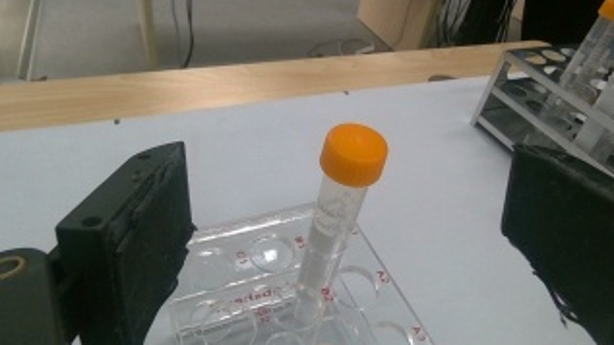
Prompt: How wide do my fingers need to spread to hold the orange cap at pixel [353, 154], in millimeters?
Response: 20 mm.

